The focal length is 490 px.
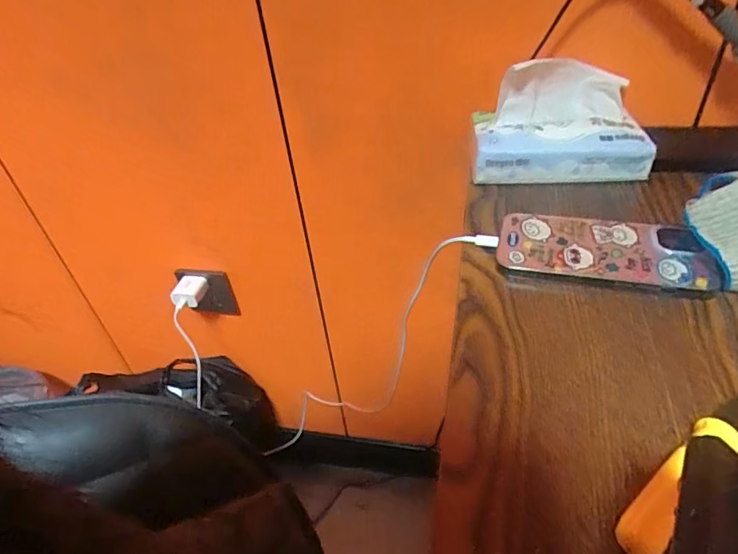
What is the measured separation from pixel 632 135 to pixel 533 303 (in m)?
0.18

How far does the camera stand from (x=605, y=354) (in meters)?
0.30

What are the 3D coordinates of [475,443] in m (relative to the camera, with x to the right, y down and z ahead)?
(0.057, 0.089, 0.262)

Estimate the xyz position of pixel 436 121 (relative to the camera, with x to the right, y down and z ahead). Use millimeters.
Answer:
(80, -185, 583)

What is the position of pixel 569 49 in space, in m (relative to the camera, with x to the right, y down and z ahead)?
(0.173, -0.196, 0.423)

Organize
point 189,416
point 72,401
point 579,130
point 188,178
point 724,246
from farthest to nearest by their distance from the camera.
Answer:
point 188,178 → point 189,416 → point 72,401 → point 579,130 → point 724,246

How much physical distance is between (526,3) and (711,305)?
0.30 metres

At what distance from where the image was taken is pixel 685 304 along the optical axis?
0.32 metres

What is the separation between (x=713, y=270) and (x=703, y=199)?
0.156 feet

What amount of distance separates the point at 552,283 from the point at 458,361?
3.81 inches

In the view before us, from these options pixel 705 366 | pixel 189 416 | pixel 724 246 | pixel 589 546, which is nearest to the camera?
pixel 589 546

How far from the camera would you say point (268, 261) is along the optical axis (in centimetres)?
85.6

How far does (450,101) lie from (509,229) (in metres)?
0.24

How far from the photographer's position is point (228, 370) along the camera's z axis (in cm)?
88.7

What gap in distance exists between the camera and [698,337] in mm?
301

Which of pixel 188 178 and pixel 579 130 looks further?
pixel 188 178

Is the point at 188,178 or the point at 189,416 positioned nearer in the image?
the point at 189,416

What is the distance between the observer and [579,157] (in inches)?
16.18

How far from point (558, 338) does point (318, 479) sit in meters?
0.82

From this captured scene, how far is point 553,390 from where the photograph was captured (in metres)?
0.28

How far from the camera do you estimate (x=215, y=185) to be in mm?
696

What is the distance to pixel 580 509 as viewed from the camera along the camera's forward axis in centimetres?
23.3

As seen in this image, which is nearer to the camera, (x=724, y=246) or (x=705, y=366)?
(x=705, y=366)
